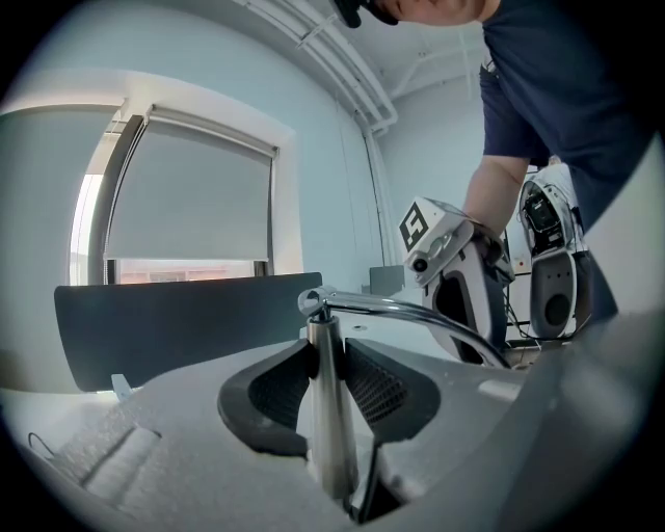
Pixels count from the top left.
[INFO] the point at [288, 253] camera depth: 74.8 centimetres
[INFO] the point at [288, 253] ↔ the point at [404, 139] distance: 209.8 centimetres
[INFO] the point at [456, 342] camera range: 11.7 centimetres
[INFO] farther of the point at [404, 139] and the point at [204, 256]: The point at [404, 139]
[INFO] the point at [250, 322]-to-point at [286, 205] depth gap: 34.1 centimetres
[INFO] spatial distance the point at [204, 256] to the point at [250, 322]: 38.8 centimetres
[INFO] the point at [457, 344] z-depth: 11.6 centimetres
